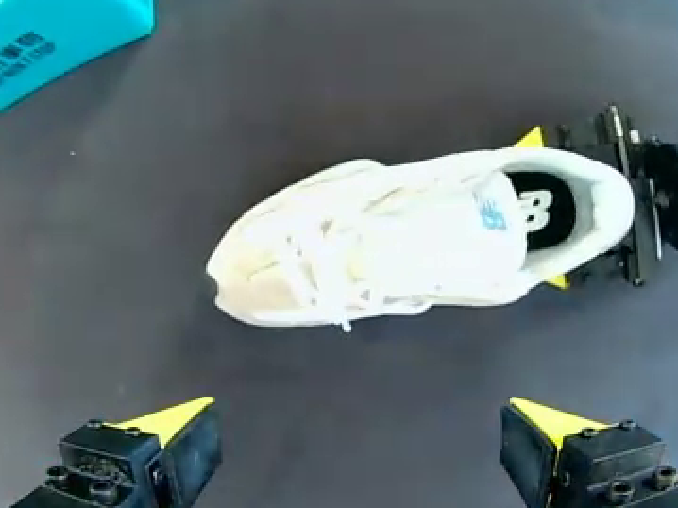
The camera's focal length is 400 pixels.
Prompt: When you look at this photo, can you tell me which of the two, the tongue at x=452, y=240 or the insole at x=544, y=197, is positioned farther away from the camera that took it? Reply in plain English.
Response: The insole is the more distant one.

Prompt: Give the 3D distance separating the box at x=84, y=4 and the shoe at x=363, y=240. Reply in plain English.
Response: It comes to 0.278 metres.

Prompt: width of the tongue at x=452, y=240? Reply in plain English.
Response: About 0.058 metres across.

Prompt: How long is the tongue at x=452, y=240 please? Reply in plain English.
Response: Estimated 0.101 metres.

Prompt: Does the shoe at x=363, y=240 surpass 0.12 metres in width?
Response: No.

